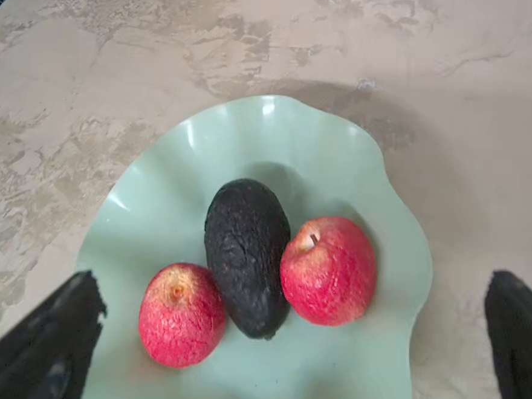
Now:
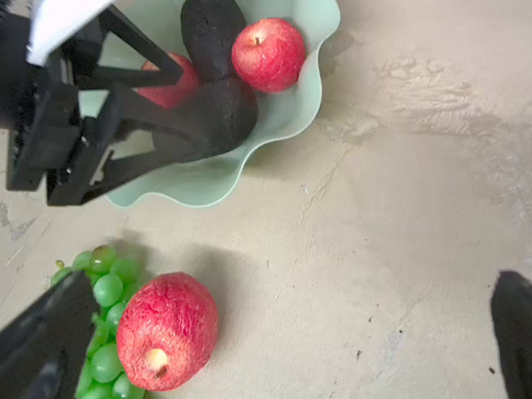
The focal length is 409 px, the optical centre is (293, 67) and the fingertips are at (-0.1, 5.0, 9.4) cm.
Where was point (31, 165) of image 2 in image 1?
out of view
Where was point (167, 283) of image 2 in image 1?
out of view
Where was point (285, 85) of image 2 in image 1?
[345, 318]
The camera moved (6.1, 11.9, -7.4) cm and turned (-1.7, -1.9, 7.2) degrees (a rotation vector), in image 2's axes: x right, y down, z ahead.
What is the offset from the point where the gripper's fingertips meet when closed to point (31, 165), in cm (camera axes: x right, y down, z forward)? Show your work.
Same point in image 1: out of view, so can't triangulate
Estimated depth: about 19.9 cm
Right of the camera: about -12.7 cm
Down from the camera: about 4.5 cm
From the fingertips = (right, down, depth) - fingertips = (-12.7, 4.5, 19.9) - (-0.1, 5.0, 9.4) = (-12.6, -0.5, 10.5) cm
Between the fingers? no
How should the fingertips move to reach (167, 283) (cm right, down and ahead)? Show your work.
Same point in image 1: out of view, so can't triangulate
Estimated depth: about 24.7 cm
Right of the camera: about -7.6 cm
Down from the camera: about 12.2 cm
From the fingertips = (right, down, depth) - fingertips = (-7.6, 12.2, 24.7) - (-0.1, 5.0, 9.4) = (-7.5, 7.2, 15.3) cm
Between the fingers? no
